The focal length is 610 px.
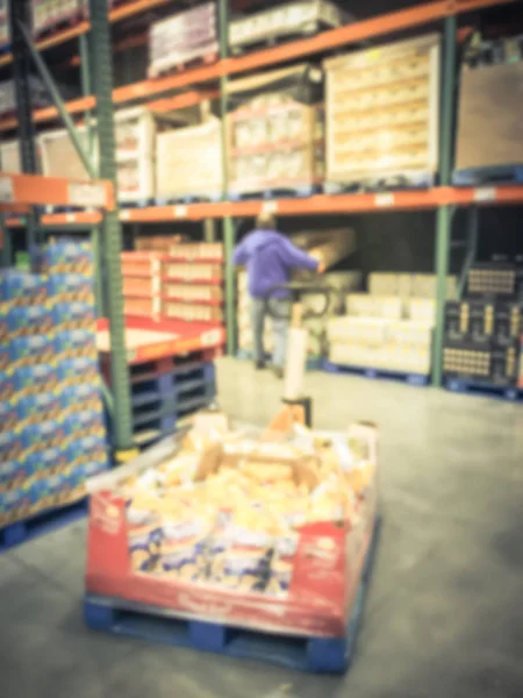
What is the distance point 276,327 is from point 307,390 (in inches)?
39.5

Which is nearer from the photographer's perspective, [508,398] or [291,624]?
[291,624]

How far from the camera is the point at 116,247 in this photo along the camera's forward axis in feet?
12.3

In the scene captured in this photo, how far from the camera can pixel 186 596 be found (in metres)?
2.30

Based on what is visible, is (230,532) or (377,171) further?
(377,171)

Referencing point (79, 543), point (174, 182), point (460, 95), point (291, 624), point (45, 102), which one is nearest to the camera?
point (291, 624)

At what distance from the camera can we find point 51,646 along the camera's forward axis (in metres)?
2.36

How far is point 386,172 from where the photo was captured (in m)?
6.10

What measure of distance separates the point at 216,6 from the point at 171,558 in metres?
7.13

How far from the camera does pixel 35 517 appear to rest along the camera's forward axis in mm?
3291

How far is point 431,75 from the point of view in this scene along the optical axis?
5746 millimetres

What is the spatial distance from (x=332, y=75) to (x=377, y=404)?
3428mm

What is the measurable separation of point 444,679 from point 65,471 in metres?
2.14

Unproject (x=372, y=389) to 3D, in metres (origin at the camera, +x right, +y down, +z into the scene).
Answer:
(1.15, 0.41, 6.32)

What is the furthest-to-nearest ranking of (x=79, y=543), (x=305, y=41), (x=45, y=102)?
(x=45, y=102), (x=305, y=41), (x=79, y=543)

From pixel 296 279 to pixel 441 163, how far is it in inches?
82.4

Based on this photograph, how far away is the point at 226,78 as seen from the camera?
300 inches

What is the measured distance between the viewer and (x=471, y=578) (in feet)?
9.16

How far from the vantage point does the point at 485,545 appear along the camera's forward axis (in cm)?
310

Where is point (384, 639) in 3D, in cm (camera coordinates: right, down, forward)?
(48, 112, 238)

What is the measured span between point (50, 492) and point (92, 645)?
3.55ft

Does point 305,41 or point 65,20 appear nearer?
point 305,41

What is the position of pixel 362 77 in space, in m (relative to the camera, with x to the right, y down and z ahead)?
(1.01, -2.73, 6.16)
